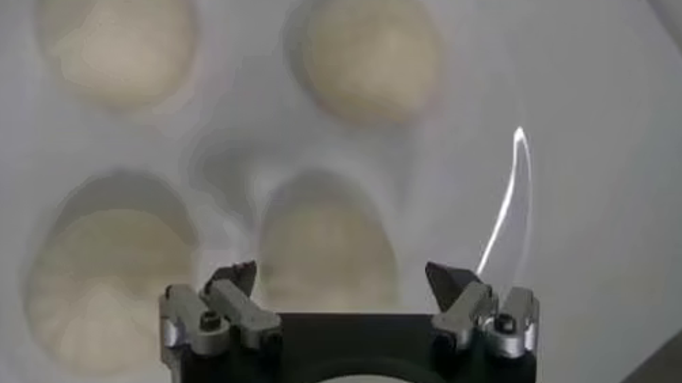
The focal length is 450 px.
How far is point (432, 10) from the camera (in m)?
0.28
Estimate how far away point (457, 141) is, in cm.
28.7
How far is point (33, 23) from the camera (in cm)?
23.4
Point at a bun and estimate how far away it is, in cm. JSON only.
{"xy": [324, 247], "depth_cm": 26.3}
